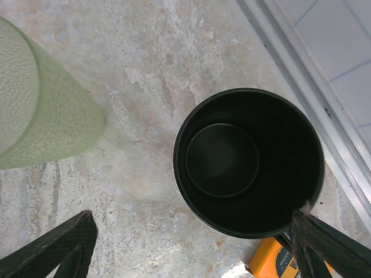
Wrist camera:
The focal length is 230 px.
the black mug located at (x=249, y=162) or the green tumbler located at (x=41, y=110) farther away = The black mug
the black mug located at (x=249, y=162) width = 3.2 inches
